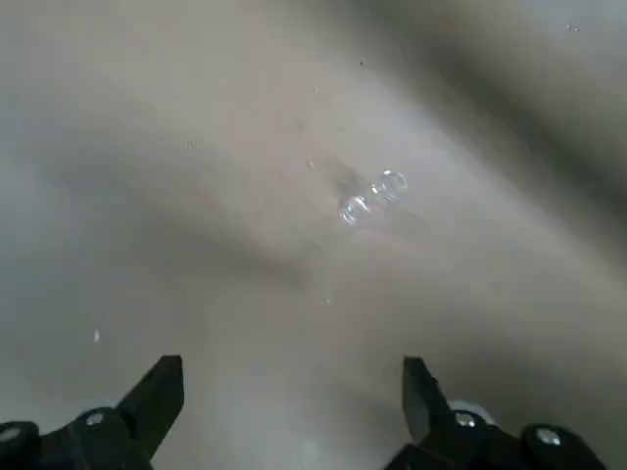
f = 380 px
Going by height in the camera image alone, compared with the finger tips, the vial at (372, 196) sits higher.
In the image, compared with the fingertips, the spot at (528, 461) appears lower.
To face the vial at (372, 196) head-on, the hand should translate 2.3 inches to the right and 2.6 inches up.
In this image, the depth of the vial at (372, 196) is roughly 13.9 inches.
